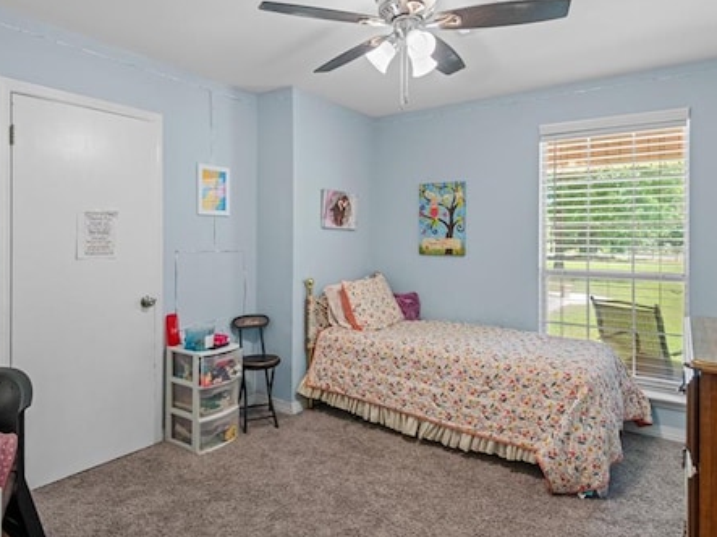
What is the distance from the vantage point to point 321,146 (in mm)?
4036

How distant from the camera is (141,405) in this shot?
316 centimetres

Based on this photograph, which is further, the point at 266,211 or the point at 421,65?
the point at 266,211

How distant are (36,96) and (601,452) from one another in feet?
11.6

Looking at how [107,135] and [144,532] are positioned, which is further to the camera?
[107,135]

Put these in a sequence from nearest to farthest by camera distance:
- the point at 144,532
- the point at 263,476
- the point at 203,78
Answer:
the point at 144,532 → the point at 263,476 → the point at 203,78

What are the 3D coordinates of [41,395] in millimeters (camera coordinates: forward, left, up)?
(2649, 1729, -689)

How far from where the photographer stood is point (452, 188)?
4.26 m

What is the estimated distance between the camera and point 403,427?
3.40 meters

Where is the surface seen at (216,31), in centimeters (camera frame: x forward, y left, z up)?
(268, 80, 133)

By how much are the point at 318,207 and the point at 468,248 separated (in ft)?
4.34

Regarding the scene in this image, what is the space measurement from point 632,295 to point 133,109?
11.9 ft

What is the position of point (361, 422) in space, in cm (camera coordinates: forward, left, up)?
(367, -2, -113)

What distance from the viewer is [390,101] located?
13.5ft

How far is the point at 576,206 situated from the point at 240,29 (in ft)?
8.84

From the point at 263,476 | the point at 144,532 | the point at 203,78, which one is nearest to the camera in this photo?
the point at 144,532

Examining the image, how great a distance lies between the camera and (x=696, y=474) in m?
1.46

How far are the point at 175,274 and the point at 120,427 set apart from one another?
3.33ft

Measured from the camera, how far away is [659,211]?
344cm

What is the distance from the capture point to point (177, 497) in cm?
260

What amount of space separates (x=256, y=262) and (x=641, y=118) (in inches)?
118

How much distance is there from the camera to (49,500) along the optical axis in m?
2.52

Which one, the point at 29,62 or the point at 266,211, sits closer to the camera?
the point at 29,62
